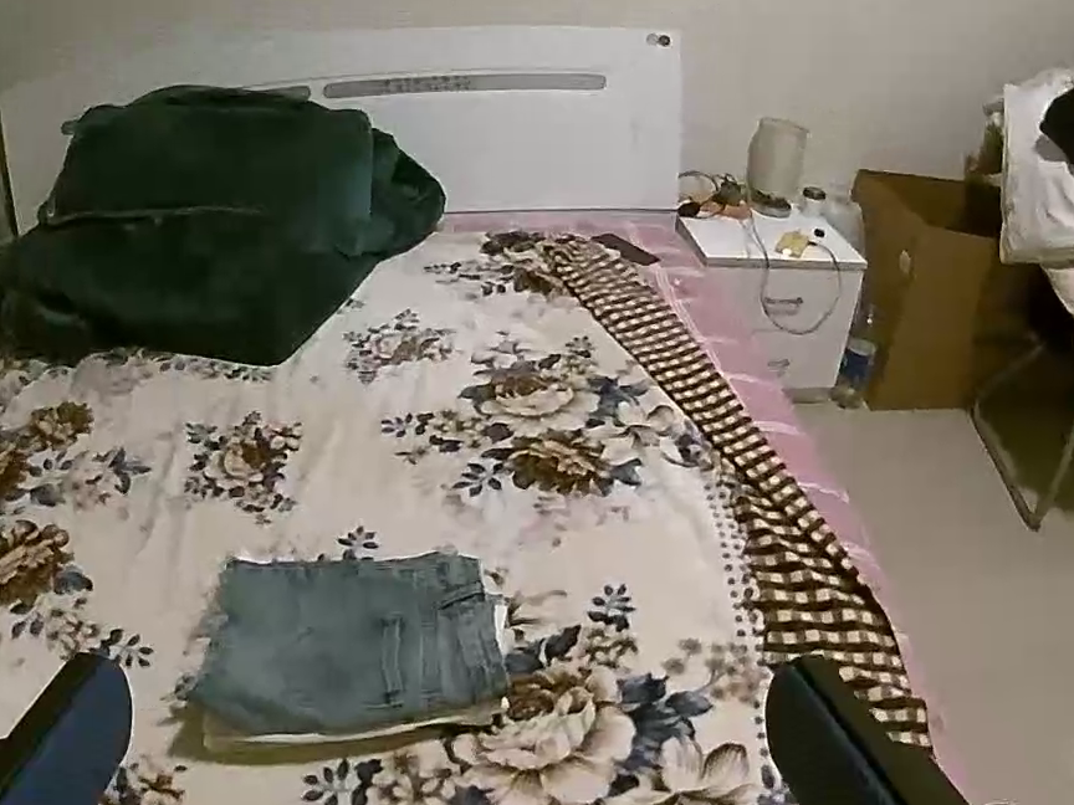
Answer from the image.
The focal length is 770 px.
Q1. If the denim shorts near (316, 647) gets towed away from the middle of the image, which side goes first, right or left?
a: right
b: left
A1. b

Q2. Was the camera aimed too far left to have the nightstand near (793, 293) centred?
a: no
b: yes
A2. b

